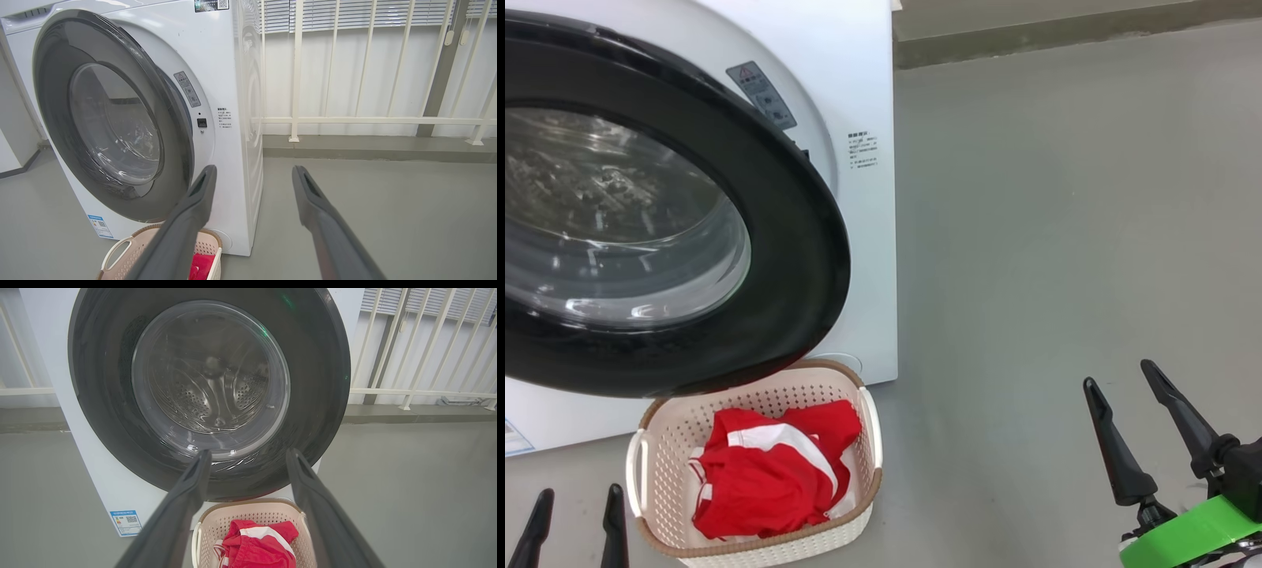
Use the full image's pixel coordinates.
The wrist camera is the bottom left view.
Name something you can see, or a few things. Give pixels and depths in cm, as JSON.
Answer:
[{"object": "drum", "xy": [211, 393], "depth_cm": 45.8}]

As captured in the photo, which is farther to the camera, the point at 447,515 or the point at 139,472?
the point at 447,515

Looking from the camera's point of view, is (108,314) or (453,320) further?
(453,320)

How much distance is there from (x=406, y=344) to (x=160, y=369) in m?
1.930

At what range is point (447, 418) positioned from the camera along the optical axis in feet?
5.376

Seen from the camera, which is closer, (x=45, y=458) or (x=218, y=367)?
(x=218, y=367)

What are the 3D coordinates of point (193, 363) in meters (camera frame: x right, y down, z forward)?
(-0.122, -0.169, 0.413)

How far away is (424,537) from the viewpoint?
65.6cm

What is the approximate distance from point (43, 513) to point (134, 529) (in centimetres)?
42.3

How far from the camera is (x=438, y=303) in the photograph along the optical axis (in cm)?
128.0

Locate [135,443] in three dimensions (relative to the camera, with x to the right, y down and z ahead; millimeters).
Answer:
(-248, 8, 408)

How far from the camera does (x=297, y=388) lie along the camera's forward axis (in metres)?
0.398

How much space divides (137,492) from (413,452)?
1.512 metres

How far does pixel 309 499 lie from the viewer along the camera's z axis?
72 millimetres

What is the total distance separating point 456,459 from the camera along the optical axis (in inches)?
44.19

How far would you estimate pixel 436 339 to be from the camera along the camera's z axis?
1.384 meters

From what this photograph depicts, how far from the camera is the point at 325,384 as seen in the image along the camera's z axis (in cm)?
35.6

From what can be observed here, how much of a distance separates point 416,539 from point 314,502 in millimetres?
880
